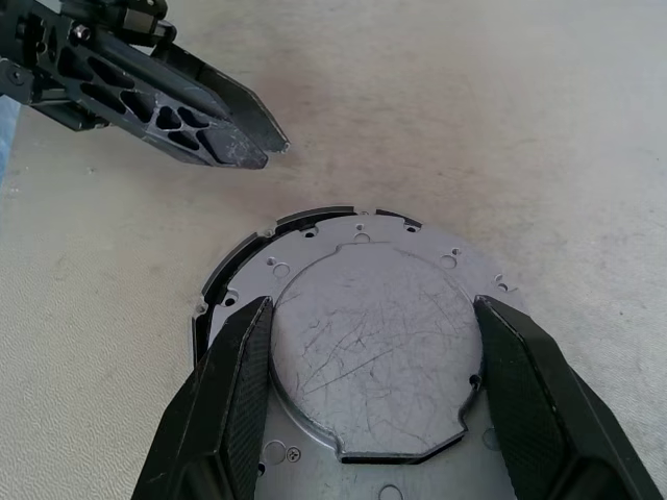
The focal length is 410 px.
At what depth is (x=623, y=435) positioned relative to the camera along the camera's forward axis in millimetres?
64

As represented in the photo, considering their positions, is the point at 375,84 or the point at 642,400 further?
the point at 375,84

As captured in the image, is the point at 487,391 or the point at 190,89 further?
the point at 190,89

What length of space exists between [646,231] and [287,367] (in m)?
0.15

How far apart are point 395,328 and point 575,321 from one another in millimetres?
75

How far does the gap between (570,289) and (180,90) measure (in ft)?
0.48

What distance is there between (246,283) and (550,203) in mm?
131

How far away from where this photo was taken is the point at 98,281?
0.16 metres

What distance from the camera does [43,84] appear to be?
0.444 feet

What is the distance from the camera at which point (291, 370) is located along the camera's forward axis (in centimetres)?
9.4

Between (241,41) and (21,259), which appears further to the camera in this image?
(241,41)

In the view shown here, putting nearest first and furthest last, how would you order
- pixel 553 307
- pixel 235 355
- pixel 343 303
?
pixel 235 355 → pixel 343 303 → pixel 553 307

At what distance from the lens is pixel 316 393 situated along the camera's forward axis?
9.0 cm

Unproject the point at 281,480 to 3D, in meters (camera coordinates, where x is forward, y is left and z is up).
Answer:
(0.084, 0.009, -0.047)

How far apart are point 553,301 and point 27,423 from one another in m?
0.17

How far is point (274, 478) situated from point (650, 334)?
0.13 metres

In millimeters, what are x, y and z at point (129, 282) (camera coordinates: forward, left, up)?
(156, 75, -12)

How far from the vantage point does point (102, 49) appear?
0.13 meters

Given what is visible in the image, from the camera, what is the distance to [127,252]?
0.17 meters

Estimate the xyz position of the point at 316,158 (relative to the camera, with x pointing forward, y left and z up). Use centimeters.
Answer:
(19.5, 0.6, 4.3)

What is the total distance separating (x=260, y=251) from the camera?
0.410 feet

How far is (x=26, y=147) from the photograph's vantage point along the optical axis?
0.21 metres

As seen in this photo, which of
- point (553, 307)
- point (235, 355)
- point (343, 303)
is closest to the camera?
point (235, 355)
